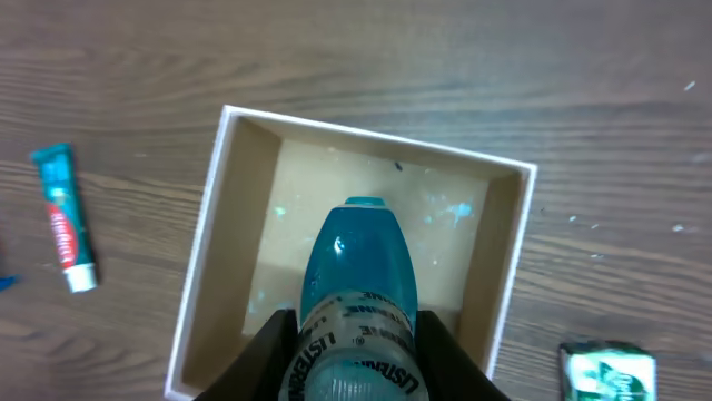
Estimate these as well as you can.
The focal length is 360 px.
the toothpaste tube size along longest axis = 14.4 cm.
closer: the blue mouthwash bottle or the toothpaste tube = The blue mouthwash bottle.
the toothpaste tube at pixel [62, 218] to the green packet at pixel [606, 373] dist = 46.9 cm.
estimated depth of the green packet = 25.5 cm.
